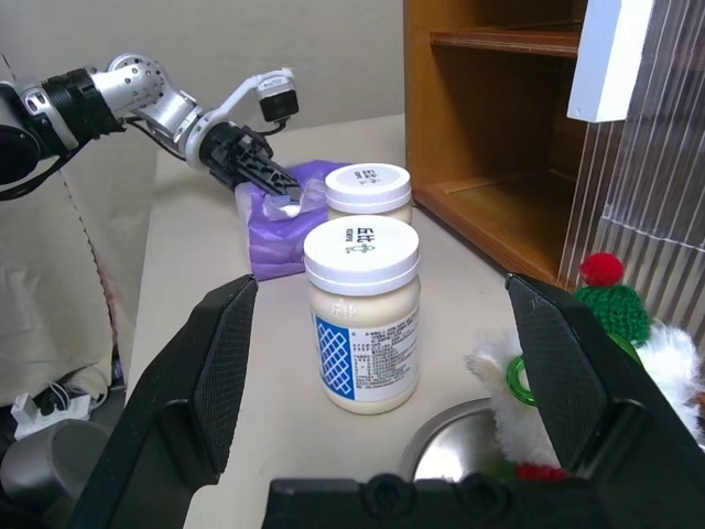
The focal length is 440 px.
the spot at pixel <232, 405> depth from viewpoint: 8.6 cm.
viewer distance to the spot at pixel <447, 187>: 43.7 cm.
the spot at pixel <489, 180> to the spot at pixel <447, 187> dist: 4.9 cm.
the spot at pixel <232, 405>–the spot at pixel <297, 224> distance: 26.4 cm.
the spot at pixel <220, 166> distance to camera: 42.0 cm.
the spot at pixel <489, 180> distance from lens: 45.0 cm.
